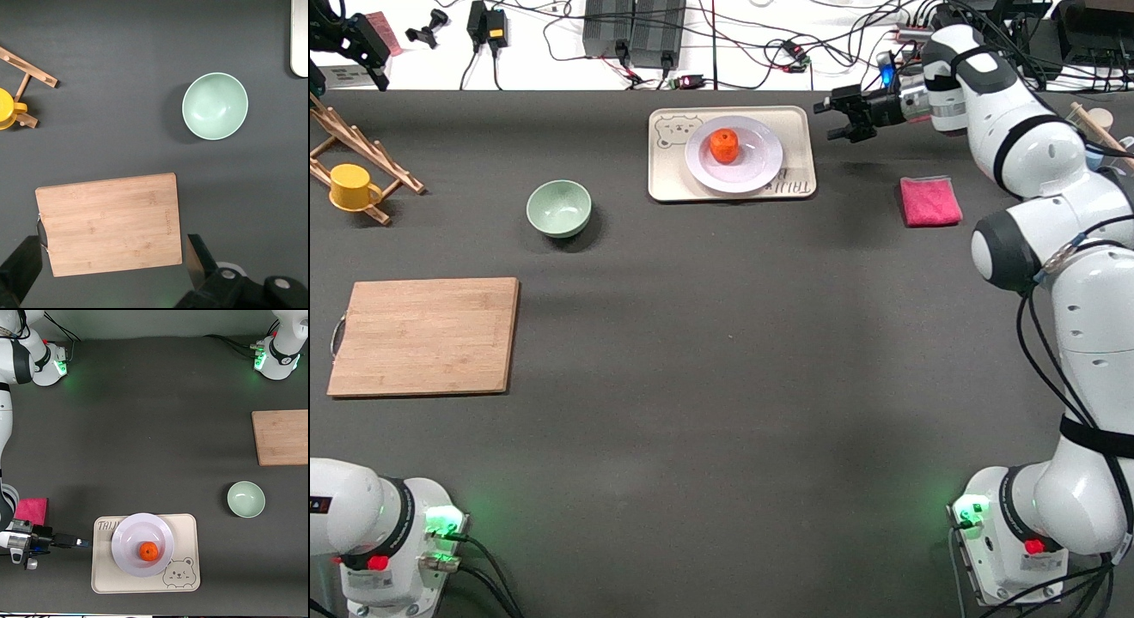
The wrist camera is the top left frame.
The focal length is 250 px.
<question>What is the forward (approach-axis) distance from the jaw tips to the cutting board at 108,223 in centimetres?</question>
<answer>42.5</answer>
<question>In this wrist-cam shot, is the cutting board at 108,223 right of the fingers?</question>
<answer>No.</answer>
